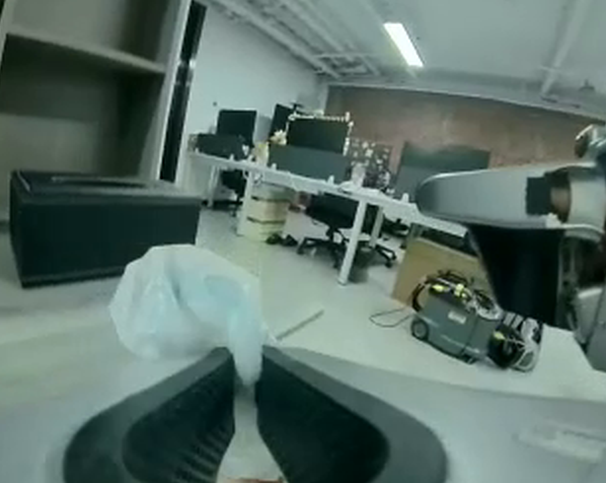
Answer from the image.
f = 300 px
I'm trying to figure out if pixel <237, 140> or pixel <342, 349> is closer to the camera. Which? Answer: Pixel <342, 349>.
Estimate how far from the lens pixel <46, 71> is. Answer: 0.31 m.
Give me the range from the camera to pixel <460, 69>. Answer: 4.11 m.
